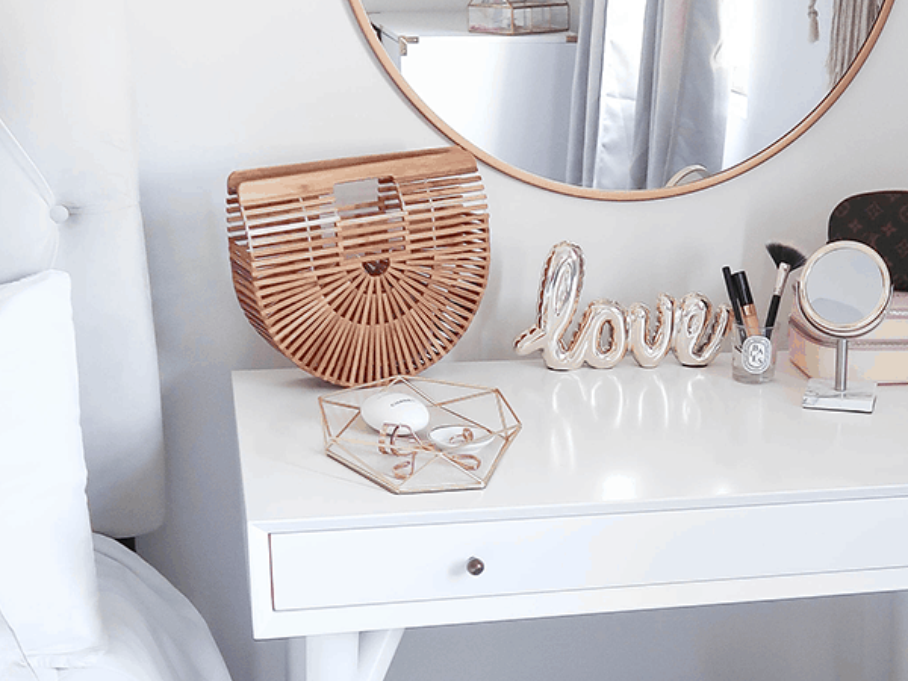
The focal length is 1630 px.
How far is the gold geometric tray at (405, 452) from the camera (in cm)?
165.9
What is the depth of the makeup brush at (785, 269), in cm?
201.8
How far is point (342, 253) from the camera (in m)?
1.806
